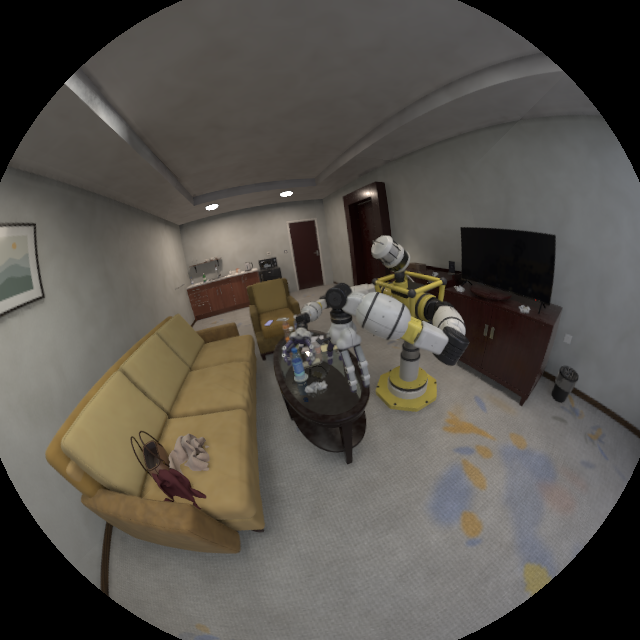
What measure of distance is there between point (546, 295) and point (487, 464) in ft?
4.457

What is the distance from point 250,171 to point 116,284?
273.2 centimetres

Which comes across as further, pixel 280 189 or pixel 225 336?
pixel 280 189

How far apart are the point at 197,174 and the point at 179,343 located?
8.423ft

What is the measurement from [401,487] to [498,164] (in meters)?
2.956

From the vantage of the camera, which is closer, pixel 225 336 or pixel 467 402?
pixel 467 402

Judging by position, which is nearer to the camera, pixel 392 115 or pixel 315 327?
pixel 392 115

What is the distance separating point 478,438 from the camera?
1.053 meters

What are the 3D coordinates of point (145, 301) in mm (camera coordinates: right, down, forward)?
(-2597, -275, 2362)

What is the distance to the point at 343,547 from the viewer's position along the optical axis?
2.052ft

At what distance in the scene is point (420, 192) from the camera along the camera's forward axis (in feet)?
7.776

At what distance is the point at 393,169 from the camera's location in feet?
8.674

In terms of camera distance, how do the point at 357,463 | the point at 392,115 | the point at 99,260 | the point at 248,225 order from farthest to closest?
the point at 248,225
the point at 392,115
the point at 99,260
the point at 357,463

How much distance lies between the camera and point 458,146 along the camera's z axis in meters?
1.476

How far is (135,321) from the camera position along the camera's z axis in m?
2.002

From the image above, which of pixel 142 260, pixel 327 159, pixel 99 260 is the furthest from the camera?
pixel 327 159

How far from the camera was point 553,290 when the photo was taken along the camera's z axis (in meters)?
1.078

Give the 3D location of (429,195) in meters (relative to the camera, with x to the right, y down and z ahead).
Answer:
(1.497, -1.702, 2.248)

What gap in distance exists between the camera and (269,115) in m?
1.355

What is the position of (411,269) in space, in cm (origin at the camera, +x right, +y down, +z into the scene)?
(132.9, -73.3, 279.4)

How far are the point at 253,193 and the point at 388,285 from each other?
3.795 meters

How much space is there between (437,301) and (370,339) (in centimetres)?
167.6

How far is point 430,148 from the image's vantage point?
6.058ft
